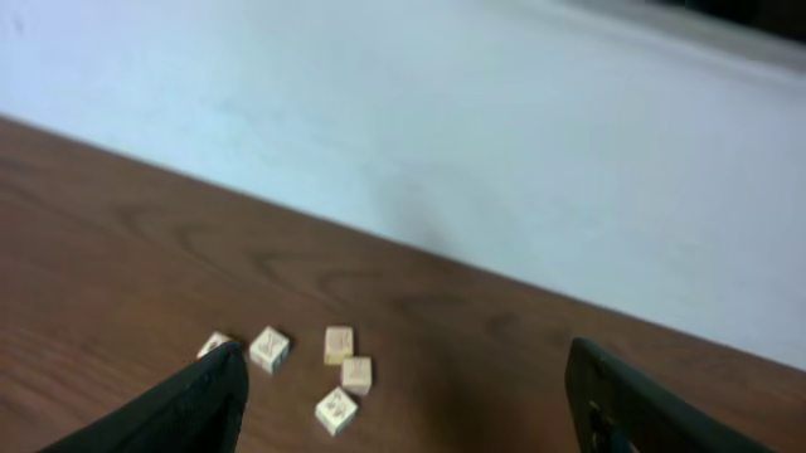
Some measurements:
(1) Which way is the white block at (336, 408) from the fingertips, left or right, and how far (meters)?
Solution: left by 0.064 meters
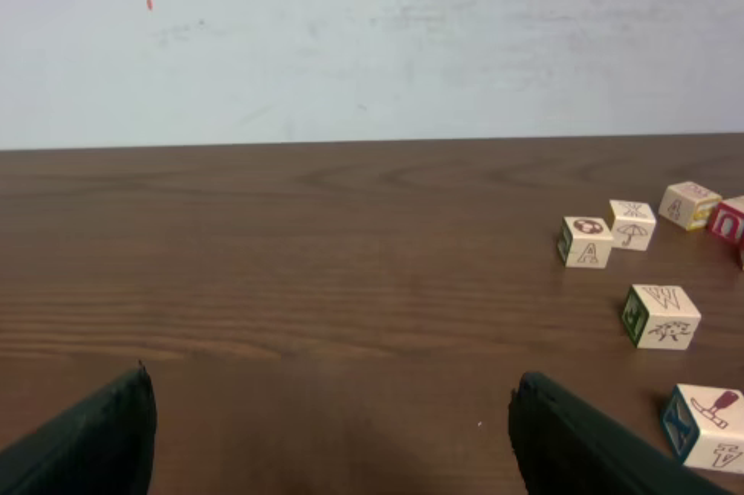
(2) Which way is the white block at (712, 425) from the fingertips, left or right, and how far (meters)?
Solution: right by 0.184 meters
